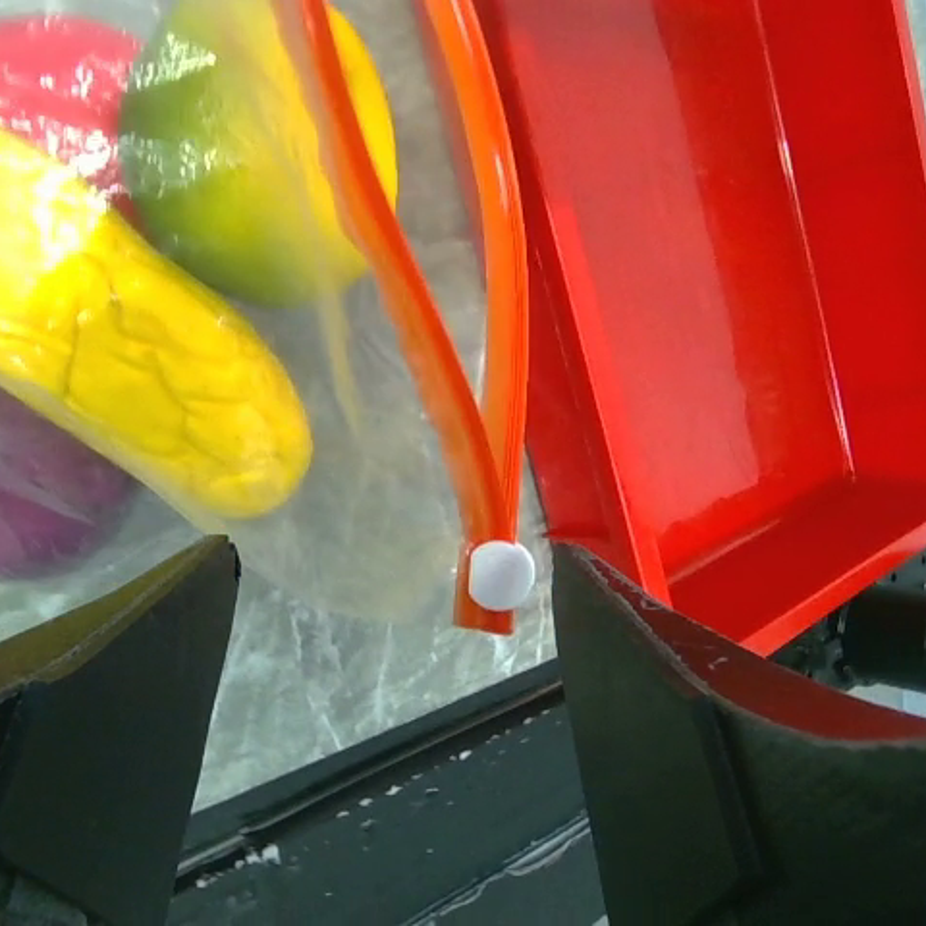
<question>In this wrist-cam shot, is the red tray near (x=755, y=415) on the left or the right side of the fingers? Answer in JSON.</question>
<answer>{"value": "right"}</answer>
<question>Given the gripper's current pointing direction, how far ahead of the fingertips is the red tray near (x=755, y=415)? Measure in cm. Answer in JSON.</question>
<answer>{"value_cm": 23.3}</answer>
